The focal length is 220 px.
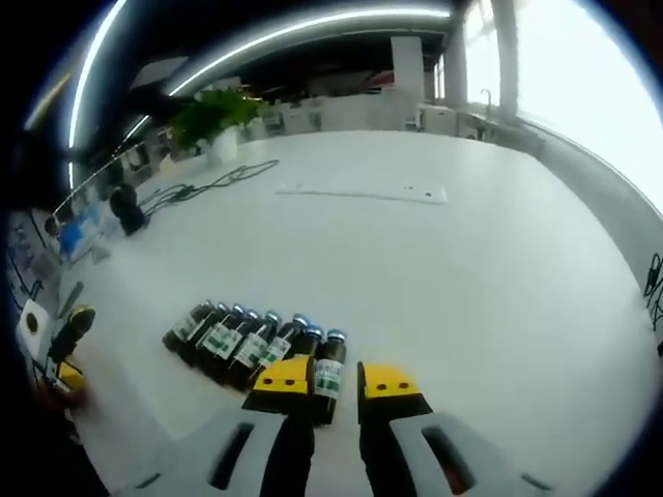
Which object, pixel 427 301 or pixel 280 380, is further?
pixel 427 301

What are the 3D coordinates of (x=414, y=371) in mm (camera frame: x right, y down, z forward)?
(51, 82, 133)

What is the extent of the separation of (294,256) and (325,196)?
0.144 metres

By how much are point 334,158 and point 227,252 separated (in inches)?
14.13

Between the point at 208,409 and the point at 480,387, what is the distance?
0.203 m

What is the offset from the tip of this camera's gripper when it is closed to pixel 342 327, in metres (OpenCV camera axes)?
(-0.012, 0.003, 0.040)

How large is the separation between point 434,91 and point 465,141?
4019mm

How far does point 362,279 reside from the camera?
20.5cm

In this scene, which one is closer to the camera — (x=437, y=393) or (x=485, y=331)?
(x=437, y=393)

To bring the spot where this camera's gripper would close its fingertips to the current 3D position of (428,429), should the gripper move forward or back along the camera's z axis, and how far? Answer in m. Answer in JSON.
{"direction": "back", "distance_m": 0.081}

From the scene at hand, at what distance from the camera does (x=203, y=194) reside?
458 mm

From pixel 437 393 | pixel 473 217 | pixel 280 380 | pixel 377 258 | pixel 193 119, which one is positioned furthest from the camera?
pixel 193 119

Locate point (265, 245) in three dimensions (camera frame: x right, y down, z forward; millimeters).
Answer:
(-95, -11, 260)

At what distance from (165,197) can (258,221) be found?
21.01 inches

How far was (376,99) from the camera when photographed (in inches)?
39.23

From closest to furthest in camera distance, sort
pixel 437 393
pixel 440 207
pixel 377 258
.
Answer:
1. pixel 437 393
2. pixel 377 258
3. pixel 440 207

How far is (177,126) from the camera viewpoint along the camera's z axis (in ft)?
1.643

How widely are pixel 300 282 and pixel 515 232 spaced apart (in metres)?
0.284

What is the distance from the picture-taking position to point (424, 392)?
0.391 feet

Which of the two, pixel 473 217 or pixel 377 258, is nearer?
pixel 377 258

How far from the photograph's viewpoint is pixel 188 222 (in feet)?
1.160

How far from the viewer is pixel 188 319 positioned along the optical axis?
0.532 feet

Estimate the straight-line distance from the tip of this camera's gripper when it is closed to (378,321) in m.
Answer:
0.044

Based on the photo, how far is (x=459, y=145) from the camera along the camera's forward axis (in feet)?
1.898

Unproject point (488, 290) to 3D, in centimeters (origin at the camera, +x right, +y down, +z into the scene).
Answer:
(13.9, 3.4, 17.4)

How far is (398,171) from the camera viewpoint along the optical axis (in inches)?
15.81

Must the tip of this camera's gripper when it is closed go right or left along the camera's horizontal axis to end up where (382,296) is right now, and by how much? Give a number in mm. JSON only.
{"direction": "right", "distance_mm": 24}
